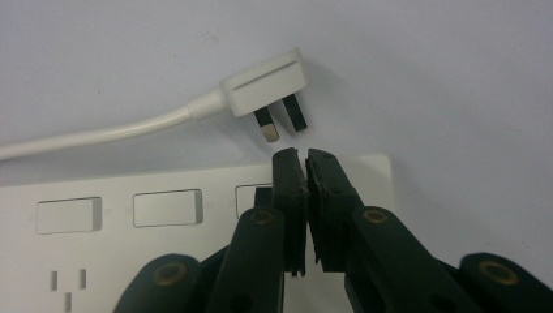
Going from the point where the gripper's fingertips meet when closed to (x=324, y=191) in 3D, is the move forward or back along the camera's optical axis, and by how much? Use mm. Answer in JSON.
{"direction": "back", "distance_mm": 36}

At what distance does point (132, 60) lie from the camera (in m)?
0.153

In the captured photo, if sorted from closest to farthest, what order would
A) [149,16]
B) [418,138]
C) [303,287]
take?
[303,287], [418,138], [149,16]

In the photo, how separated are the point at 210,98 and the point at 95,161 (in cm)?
7.7

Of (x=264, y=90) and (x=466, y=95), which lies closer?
(x=264, y=90)

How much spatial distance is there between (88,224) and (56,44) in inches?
4.34

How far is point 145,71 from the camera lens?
0.498ft

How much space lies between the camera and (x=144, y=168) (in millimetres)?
145

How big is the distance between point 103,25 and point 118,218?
0.111 meters

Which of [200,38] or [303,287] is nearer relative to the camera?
[303,287]

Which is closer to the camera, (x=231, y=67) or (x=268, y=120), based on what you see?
(x=268, y=120)

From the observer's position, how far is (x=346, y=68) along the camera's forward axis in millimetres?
141

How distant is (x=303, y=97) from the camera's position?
141 millimetres

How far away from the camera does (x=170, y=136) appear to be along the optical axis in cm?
14.6

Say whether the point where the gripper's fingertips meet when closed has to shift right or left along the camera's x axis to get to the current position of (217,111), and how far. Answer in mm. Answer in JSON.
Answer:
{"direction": "left", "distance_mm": 34}

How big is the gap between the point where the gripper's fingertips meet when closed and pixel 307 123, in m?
0.038

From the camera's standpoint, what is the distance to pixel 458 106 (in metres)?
0.133

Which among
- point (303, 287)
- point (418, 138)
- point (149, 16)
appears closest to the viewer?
point (303, 287)

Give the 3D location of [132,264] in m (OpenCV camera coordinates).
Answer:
(-0.059, 0.044, 0.116)

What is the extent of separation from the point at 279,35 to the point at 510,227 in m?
0.141

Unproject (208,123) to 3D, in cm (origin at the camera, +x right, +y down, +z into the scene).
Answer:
(-3.4, -1.7, 14.5)

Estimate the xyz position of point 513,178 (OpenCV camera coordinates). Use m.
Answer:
(0.108, 0.009, 0.127)

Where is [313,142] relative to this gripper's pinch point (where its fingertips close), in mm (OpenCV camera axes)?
(10, -15, 26)

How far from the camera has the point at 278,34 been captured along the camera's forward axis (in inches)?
5.77

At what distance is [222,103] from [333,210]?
0.070m

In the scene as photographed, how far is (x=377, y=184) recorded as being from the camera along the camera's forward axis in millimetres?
110
